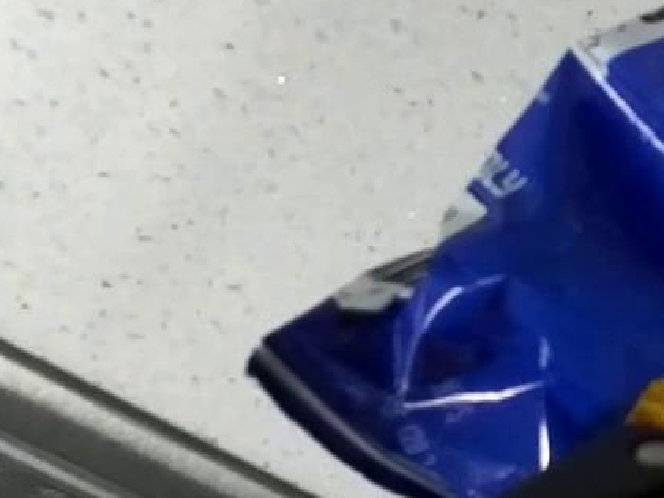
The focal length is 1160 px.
Prompt: In this picture, how far from the camera is the packet located at [660, 245]? Tell me briefly.
Response: It's about 0.149 m away.

Prompt: In this picture, how far from the camera is the point at [456, 462]? Tell me briefly.
Response: It's about 0.159 m away.

Prompt: In this picture, how far from the camera is the point at [486, 418]? Tell me briefly.
Response: It's about 0.158 m away.

